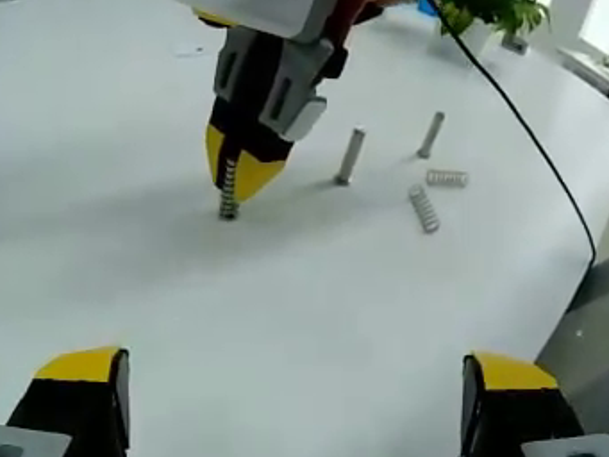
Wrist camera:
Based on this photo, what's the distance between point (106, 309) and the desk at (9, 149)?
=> 22.0 cm.
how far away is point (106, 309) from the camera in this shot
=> 21.3 cm.
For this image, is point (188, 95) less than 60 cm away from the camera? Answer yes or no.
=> Yes.
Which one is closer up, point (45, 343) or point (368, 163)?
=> Point (45, 343).
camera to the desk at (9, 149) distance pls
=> 28.5 cm.
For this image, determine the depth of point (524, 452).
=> 6.0 cm.
